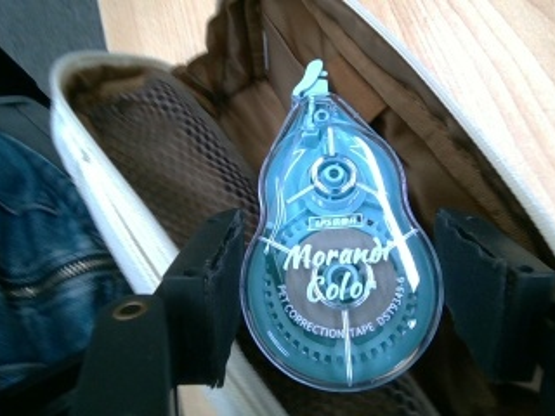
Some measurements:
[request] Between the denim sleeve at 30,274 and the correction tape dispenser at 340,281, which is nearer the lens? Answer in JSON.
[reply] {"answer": "correction tape dispenser"}
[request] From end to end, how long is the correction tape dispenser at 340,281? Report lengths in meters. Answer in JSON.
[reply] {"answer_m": 0.064}
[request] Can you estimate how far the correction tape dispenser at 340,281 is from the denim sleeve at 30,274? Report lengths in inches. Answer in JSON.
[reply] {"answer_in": 8.7}
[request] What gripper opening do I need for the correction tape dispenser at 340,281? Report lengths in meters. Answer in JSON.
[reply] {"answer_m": 0.043}
